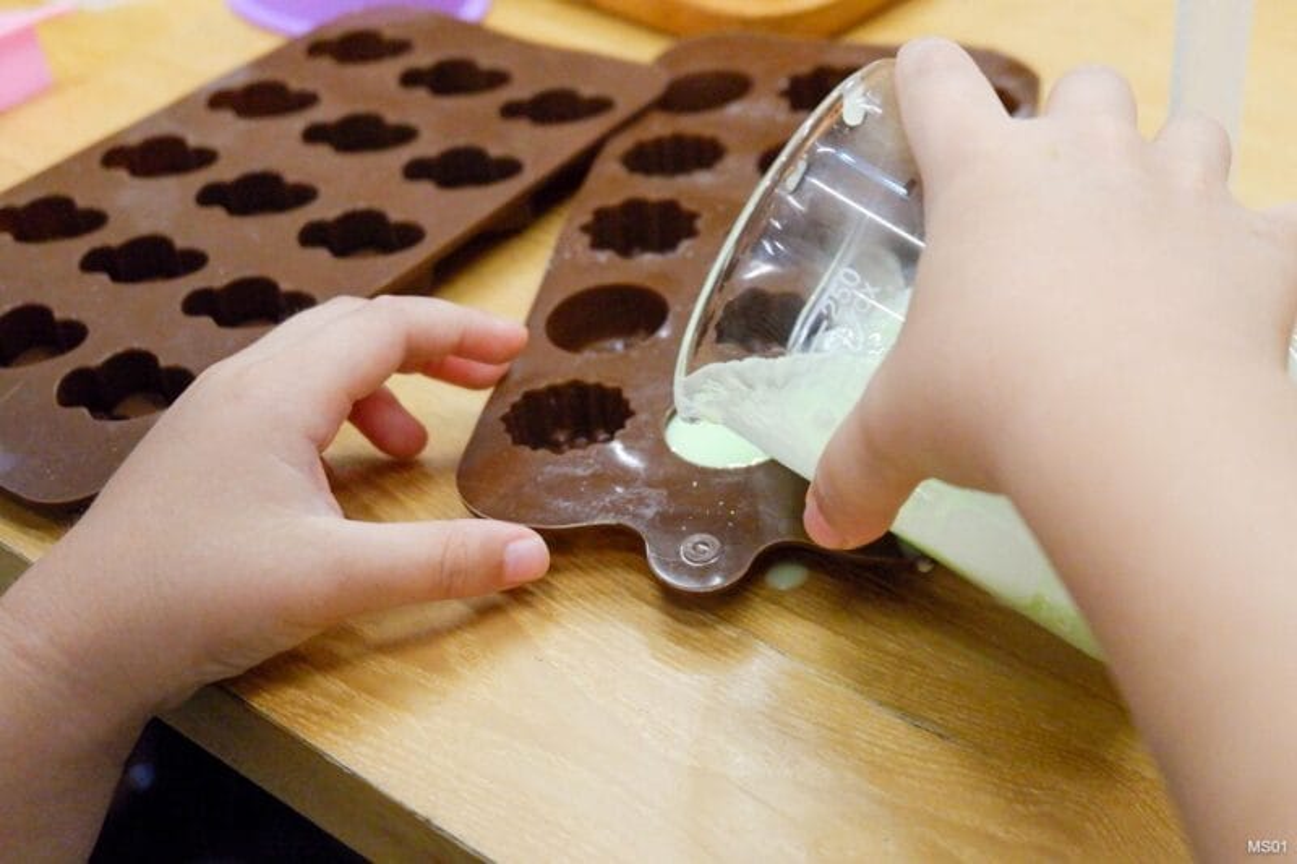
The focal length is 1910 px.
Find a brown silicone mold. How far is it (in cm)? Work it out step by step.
Location: (644, 313)
Opposite edges: (586, 522), (766, 36)
Apparent size = √((766 - 586)² + (522 - 36)²) = 518 px
Physical size ≈ 13.5 cm
Distance from the camera = focal length · physical size / apparent size = 1910 · 13.5 / 518 = 49.8 cm
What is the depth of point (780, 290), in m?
0.432
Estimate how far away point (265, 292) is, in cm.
51.6
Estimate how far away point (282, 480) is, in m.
0.423
